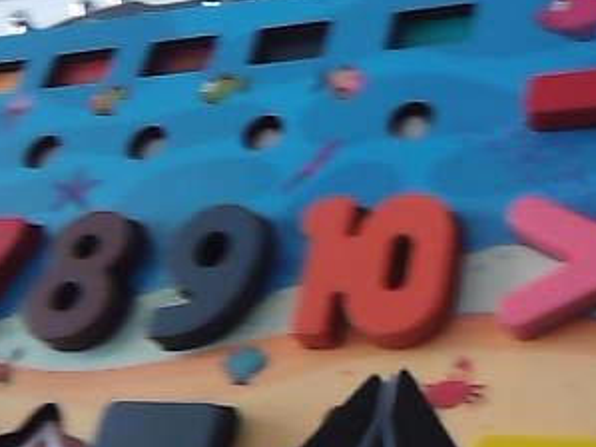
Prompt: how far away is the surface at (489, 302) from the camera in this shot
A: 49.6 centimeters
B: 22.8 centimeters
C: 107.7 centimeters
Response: B

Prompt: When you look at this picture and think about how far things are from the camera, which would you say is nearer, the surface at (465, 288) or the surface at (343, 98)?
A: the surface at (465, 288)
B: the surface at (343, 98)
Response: A

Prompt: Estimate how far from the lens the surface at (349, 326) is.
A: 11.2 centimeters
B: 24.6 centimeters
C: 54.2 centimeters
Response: B

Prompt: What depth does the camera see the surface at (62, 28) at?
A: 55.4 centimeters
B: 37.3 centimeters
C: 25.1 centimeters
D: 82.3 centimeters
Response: B

